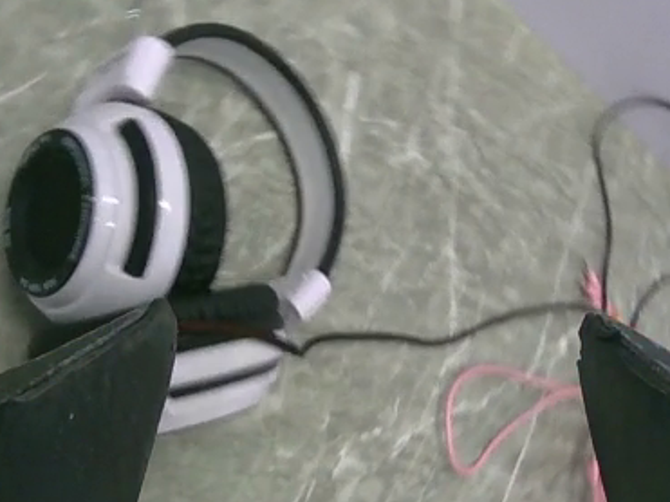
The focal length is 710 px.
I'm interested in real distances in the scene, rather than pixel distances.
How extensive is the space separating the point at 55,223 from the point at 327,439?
212 millimetres

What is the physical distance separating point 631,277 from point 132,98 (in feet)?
1.785

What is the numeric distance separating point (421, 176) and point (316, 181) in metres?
0.113

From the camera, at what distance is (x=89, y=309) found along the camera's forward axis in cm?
27.9

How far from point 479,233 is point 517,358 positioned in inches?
4.08

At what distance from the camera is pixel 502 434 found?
0.523 meters

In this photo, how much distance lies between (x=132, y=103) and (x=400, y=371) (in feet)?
0.812

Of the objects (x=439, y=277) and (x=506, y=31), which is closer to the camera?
(x=439, y=277)

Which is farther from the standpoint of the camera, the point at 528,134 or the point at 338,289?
the point at 528,134

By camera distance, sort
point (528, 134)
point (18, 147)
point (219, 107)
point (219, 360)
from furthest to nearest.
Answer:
point (528, 134) > point (219, 107) > point (18, 147) > point (219, 360)

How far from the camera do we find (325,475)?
0.416 metres

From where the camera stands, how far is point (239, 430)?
0.386 m

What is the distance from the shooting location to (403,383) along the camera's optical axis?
18.37 inches

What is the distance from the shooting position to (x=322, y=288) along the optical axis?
372mm

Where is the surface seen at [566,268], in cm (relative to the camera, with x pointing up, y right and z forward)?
(-1.5, 20.6, 61.3)

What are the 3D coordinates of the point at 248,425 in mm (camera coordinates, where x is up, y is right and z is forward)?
(-94, -46, 390)

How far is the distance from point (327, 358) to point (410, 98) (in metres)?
0.205

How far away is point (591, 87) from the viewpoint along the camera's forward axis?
692 millimetres

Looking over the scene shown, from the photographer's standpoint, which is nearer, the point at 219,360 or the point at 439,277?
the point at 219,360

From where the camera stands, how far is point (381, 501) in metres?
0.440

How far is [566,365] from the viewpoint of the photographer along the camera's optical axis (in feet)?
1.934

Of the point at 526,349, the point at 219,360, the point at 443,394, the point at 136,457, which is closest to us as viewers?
the point at 136,457

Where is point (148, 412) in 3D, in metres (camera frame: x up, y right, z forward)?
(-0.031, -0.035, 0.139)
